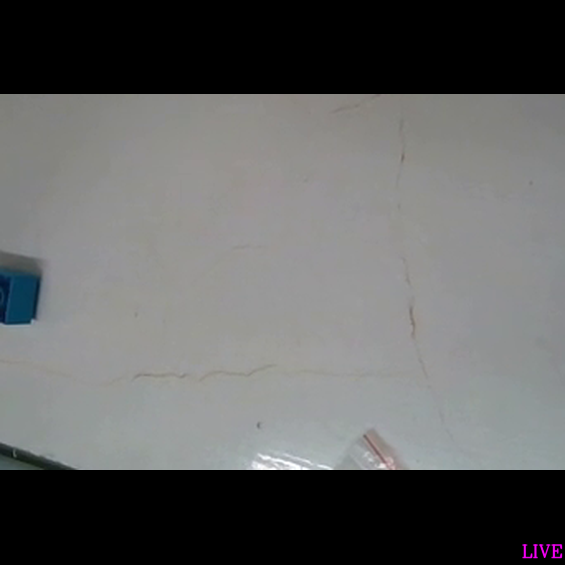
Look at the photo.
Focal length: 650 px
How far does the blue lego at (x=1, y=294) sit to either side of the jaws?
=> About 18.3 cm left, I think.
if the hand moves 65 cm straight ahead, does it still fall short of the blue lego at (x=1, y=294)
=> No
